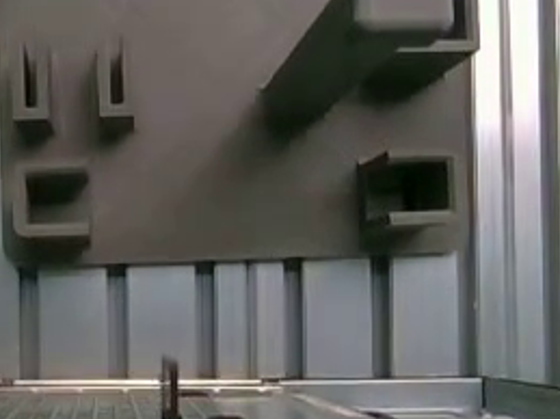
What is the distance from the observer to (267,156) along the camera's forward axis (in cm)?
39.0

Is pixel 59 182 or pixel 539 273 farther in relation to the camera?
pixel 539 273

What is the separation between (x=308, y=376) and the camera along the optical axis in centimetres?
38.5

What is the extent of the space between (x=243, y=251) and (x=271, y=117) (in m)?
0.060

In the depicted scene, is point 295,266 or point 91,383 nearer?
point 91,383

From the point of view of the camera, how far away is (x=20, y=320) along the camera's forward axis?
363mm

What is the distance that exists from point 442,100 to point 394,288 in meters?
0.086

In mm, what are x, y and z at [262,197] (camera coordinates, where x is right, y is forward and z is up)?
(-8, 387, 5)

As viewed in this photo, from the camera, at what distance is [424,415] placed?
0.373 m

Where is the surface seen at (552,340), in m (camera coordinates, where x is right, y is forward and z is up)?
(0.121, 0.410, -0.060)

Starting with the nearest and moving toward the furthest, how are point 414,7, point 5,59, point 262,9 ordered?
1. point 414,7
2. point 5,59
3. point 262,9

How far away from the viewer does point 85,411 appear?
10.33 inches

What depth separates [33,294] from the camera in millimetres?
368

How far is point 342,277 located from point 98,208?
0.113 meters

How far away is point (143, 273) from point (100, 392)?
60 millimetres

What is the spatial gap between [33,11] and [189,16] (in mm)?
69

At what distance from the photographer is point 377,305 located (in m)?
0.398

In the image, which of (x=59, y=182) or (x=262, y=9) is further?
(x=262, y=9)

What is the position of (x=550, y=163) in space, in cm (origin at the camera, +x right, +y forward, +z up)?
(11.9, 42.1, 1.9)

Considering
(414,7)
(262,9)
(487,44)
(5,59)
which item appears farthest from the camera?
(487,44)

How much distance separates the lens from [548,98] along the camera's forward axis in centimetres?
42.4

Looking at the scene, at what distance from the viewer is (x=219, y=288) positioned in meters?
0.383

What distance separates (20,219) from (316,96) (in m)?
0.125
